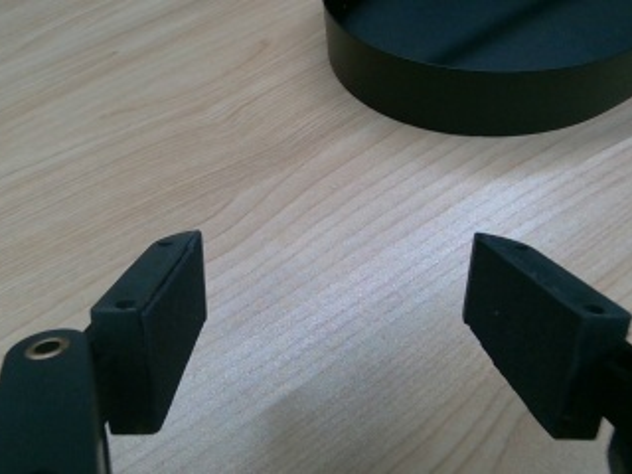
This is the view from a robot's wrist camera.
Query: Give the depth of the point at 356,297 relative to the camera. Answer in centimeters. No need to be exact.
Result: Somewhere near 14 centimeters.
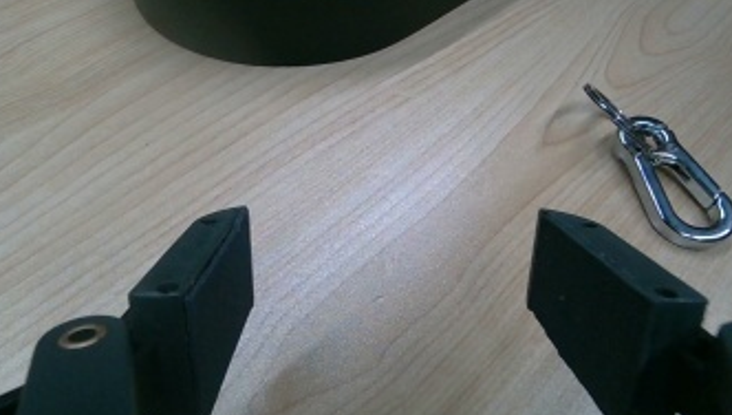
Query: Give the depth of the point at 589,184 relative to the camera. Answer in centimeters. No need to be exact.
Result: Somewhere near 16 centimeters.
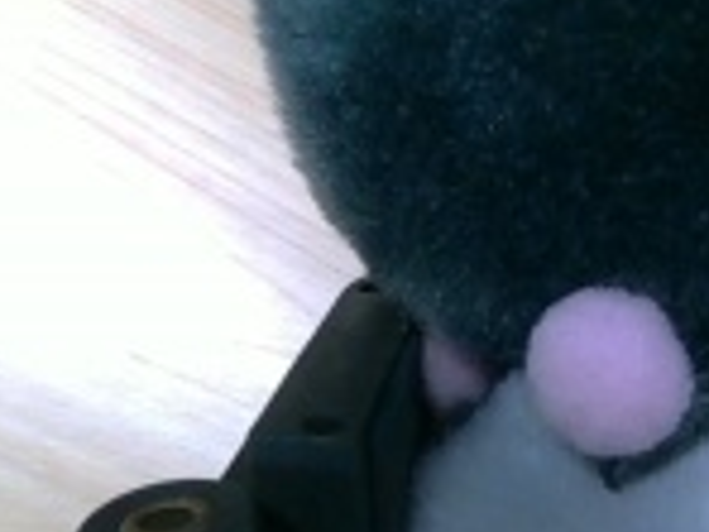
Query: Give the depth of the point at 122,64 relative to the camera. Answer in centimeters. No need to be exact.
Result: Somewhere near 18 centimeters.
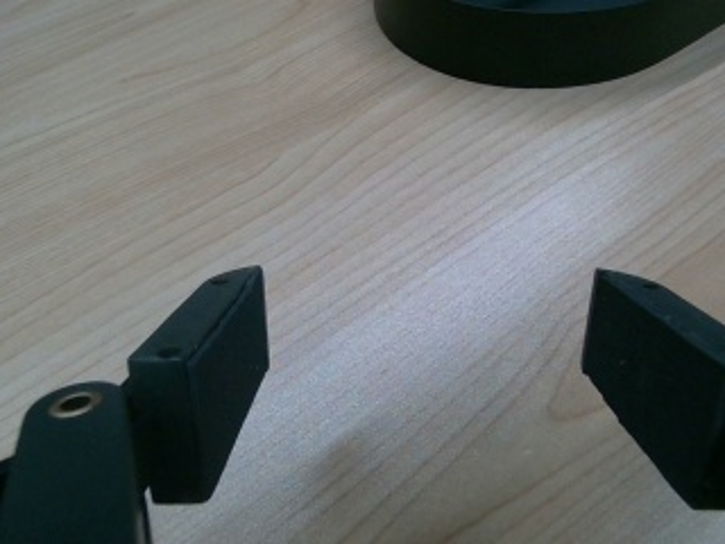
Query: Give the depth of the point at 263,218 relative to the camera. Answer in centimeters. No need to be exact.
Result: Somewhere near 17 centimeters.
